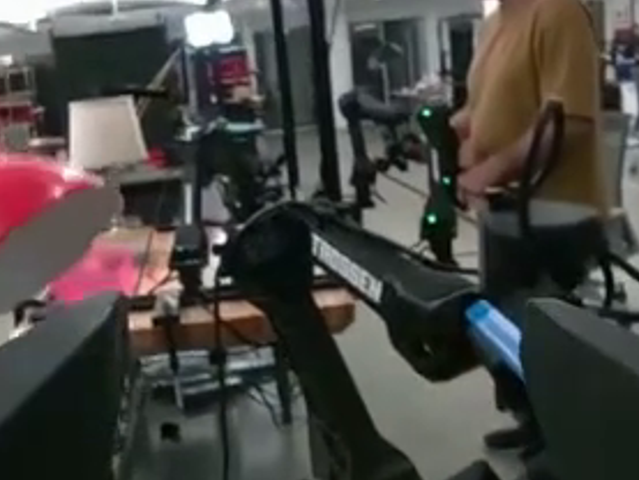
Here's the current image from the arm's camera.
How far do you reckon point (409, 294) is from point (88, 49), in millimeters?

4543mm.

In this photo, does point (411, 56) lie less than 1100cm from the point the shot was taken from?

Yes.

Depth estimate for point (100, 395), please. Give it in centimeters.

9.0cm.

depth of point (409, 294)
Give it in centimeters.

55.7cm.

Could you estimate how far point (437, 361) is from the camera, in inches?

21.1in.

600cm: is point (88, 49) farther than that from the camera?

No.

